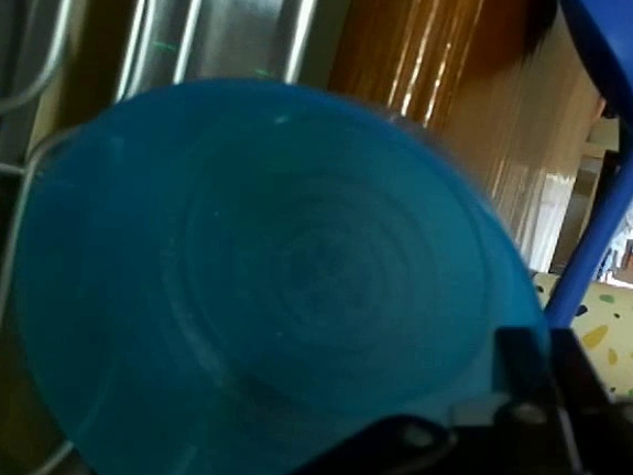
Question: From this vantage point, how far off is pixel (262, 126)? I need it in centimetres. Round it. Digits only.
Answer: 18

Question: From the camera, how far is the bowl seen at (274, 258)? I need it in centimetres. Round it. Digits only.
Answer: 20

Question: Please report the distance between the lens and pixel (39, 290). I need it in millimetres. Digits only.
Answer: 200

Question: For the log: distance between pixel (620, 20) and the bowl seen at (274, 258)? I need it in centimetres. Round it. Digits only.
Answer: 17

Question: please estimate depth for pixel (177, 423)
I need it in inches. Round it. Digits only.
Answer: 8

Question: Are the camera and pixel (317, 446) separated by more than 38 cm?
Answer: Nope.

